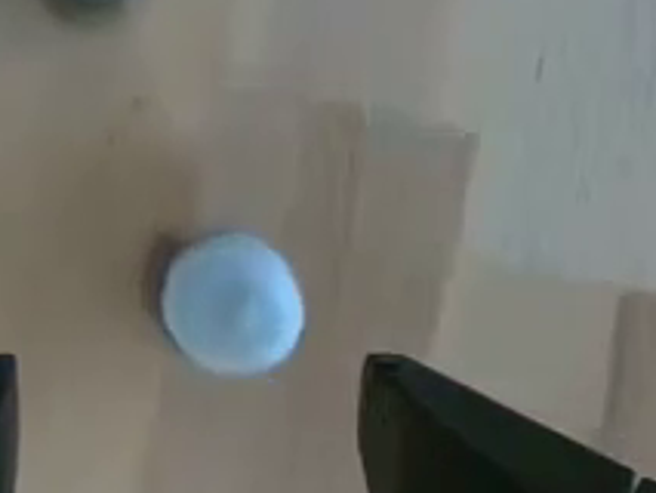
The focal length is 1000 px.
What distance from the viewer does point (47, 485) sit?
156 mm

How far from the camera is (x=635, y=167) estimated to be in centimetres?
18.2

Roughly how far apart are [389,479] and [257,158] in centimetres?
7.1

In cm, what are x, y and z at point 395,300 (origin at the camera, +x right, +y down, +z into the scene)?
(1.0, 0.9, 17.1)

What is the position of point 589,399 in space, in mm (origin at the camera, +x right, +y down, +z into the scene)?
(43, 26, 181)

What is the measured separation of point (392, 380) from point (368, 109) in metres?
0.072

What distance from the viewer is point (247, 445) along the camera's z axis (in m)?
0.165

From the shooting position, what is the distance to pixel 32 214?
0.506 feet

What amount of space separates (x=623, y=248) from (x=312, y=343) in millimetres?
55

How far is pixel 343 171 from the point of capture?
0.168m

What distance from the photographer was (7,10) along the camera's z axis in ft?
0.499

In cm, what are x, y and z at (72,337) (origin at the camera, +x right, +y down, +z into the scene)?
(-4.1, 1.5, 15.7)

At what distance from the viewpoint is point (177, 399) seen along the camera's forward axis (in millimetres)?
162

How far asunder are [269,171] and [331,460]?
0.049m

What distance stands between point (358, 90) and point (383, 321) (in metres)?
0.038

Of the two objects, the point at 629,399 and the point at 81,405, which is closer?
the point at 81,405

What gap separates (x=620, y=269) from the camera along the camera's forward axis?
0.181 metres

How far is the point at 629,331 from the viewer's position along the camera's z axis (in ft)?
0.598
